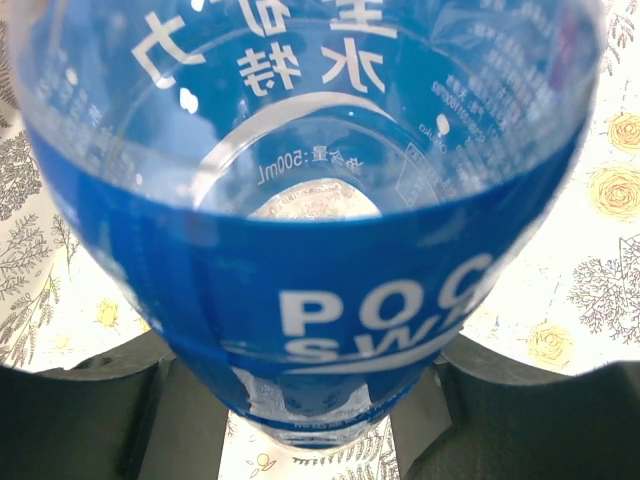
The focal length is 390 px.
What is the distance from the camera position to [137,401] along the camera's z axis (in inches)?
2.66

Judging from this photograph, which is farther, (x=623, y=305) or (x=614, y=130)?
(x=614, y=130)

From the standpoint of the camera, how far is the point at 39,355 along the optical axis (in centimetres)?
27.5

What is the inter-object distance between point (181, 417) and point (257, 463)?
183 millimetres

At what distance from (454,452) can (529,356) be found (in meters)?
0.19

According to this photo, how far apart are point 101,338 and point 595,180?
344mm

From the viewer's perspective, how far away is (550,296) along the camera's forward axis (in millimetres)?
236

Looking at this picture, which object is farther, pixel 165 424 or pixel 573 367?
pixel 573 367

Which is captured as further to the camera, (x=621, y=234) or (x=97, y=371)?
(x=621, y=234)

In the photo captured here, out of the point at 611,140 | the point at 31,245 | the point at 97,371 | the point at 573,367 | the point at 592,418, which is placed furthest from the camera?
the point at 31,245

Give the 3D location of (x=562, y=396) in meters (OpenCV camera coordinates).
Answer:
(0.028, 0.017, 0.043)

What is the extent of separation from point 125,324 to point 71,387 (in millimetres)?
245

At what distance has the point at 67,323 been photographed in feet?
0.91

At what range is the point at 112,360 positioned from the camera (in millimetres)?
75

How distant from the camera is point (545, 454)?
1.84 inches

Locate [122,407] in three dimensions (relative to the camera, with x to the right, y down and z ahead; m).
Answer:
(-0.030, 0.026, 0.062)

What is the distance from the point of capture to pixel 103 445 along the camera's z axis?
0.06 m

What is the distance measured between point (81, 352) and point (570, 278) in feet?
1.06

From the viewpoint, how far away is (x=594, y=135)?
251 mm

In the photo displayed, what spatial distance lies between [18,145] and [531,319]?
1.307 feet

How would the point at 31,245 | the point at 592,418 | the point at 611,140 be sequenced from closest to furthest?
the point at 592,418, the point at 611,140, the point at 31,245

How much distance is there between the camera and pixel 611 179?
9.64 inches

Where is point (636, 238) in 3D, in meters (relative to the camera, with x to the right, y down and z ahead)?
(0.198, -0.003, 0.236)
